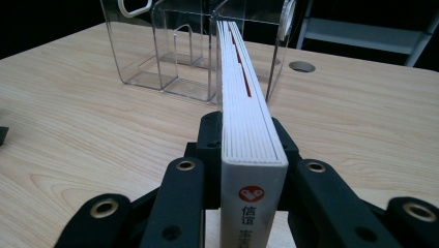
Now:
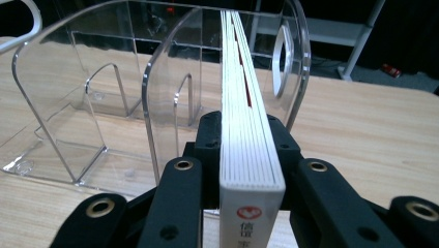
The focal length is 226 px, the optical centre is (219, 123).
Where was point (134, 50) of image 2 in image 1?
[200, 22]
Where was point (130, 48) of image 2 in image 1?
[198, 20]
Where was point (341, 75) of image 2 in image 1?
hidden
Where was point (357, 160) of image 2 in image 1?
[347, 101]
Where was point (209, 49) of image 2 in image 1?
[251, 21]
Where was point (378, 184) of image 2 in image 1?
[357, 113]
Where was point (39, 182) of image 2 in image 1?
[142, 89]
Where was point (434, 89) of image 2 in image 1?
out of view
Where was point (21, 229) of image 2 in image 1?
[135, 104]
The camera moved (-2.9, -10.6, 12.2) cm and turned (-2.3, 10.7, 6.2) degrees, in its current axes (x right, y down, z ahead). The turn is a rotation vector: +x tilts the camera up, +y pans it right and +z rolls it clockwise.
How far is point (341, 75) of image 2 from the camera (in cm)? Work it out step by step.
Same point in image 1: hidden, so can't triangulate
Depth ≈ 169.3 cm
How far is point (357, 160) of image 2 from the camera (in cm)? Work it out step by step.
Same point in image 1: (347, 101)
Lens distortion: small
Without the rotation = (347, 101) rotated by (2.3, -10.7, -6.2) degrees = (293, 83)
Disparity in y = 83 − 160 = -77 px
Pixels from centre = 83 − 123 = -40 px
Depth = (focal length × move down − pixels from centre × move ahead) ÷ disparity = (226 × (-10.6) − (-40) × 12.2) ÷ (-77) = (-2395.6 − (-488)) ÷ (-77) = -1907.6 ÷ (-77) = 24.8 cm
